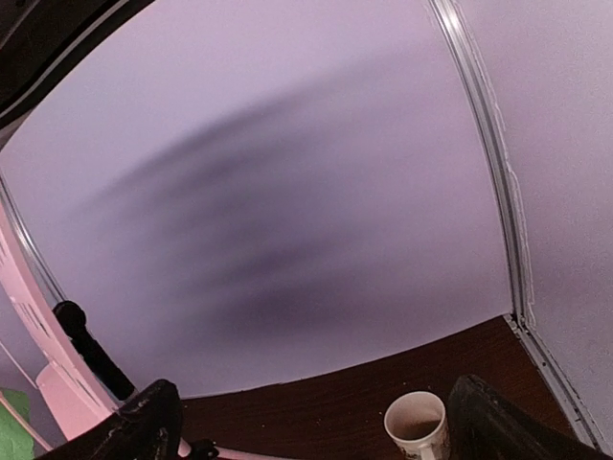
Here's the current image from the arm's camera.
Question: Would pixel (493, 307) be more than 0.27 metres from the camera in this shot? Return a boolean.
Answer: True

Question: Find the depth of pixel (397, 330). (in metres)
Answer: 0.695

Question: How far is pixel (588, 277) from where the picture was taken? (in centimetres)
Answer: 34.4

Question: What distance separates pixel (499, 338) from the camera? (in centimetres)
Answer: 59.9

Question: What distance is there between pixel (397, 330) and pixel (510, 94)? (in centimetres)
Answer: 53.6

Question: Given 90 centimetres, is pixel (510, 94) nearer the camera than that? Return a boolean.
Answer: True

